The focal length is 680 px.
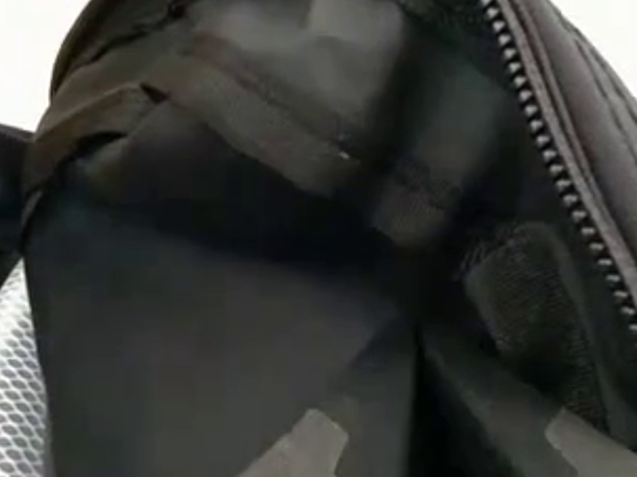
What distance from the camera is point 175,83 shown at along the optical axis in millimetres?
118

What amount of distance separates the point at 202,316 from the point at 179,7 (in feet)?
0.192

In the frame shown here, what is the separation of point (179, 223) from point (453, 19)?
0.058 meters

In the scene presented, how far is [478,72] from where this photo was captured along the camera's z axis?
10.7cm

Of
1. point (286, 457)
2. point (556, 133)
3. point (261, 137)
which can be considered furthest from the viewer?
point (261, 137)

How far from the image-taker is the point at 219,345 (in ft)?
0.387

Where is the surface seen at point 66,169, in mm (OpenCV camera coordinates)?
(-46, -13, 128)

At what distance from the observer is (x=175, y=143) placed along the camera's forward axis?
0.382ft

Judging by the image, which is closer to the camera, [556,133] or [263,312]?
[556,133]

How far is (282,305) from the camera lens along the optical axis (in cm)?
11.8

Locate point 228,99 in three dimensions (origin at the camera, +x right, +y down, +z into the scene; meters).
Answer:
(-0.015, -0.023, 0.115)

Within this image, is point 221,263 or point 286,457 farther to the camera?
point 221,263

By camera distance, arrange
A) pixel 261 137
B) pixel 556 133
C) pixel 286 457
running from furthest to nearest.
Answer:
pixel 261 137 > pixel 556 133 > pixel 286 457

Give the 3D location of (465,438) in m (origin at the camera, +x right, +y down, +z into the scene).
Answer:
(0.017, 0.023, 0.077)

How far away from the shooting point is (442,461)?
0.289 ft

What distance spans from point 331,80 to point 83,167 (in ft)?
0.157

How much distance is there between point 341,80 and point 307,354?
4.6 centimetres

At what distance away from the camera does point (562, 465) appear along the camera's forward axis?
6.2 centimetres

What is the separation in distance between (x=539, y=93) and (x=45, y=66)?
1.101 feet

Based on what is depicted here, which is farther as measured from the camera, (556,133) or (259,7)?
(259,7)

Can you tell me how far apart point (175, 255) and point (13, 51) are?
294 millimetres

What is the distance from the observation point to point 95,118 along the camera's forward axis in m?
0.124

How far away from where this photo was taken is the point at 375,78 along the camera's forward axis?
0.113 m
